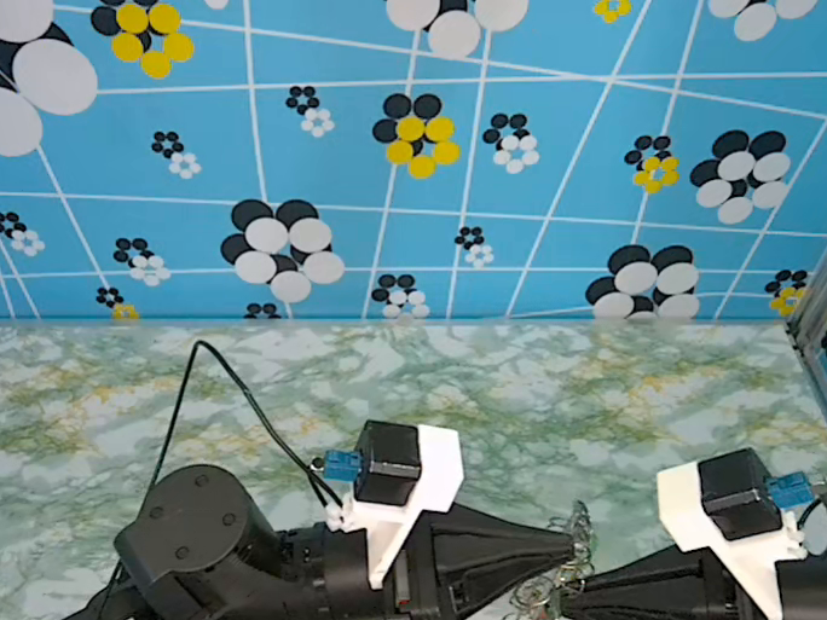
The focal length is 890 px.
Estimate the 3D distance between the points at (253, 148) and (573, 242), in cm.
43.1
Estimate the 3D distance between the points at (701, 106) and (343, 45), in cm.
41.2
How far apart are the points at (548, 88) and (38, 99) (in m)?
0.573
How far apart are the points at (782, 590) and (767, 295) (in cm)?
90.1
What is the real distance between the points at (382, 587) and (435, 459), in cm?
8.2
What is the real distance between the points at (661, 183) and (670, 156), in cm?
3.7
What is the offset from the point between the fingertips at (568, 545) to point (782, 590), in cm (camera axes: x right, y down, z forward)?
9.6, 1.6, -3.8
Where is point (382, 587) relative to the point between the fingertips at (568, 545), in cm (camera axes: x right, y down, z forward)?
-10.2, 1.8, -2.6
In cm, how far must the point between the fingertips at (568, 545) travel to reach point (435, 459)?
11.5
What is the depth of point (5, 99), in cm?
100.0
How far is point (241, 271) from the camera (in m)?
1.204
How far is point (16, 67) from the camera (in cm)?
98.0
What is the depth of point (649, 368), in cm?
117.6
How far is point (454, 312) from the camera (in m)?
1.262
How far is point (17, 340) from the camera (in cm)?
121.3
